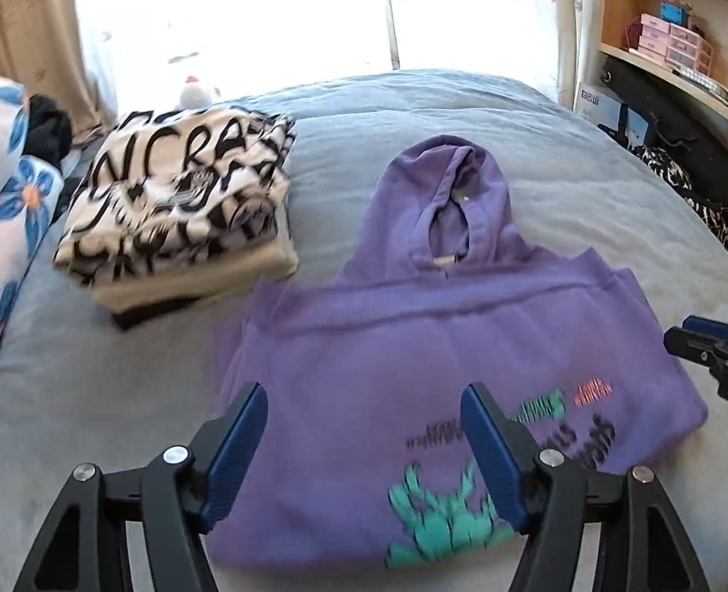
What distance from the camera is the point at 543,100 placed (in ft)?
2.79

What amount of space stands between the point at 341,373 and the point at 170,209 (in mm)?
248

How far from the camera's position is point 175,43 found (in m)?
0.84

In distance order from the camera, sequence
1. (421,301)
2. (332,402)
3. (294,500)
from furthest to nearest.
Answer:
1. (421,301)
2. (332,402)
3. (294,500)

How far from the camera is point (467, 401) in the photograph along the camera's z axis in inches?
4.18

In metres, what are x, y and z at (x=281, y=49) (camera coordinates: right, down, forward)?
(-0.285, -0.865, 0.940)

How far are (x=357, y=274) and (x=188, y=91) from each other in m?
1.09

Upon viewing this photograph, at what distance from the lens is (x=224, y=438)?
0.262 ft

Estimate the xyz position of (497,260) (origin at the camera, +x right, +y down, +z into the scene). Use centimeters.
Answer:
(15.7, -4.2, 37.9)

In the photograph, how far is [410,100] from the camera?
0.79m

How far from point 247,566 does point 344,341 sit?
220 millimetres

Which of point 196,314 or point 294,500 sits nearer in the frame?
point 294,500

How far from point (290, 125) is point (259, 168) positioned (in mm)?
141

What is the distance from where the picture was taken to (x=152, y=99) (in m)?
0.94

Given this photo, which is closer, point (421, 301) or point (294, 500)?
point (294, 500)

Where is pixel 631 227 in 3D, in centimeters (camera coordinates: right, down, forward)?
(46.8, -12.2, 45.4)

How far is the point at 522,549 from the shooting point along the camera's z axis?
0.639ft

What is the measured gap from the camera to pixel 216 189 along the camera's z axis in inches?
12.92

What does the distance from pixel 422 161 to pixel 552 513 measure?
491mm

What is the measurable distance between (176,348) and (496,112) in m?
0.85

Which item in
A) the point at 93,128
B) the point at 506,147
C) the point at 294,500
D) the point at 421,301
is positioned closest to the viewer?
the point at 294,500

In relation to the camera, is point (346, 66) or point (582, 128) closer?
point (582, 128)

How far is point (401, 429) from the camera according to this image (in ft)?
0.84
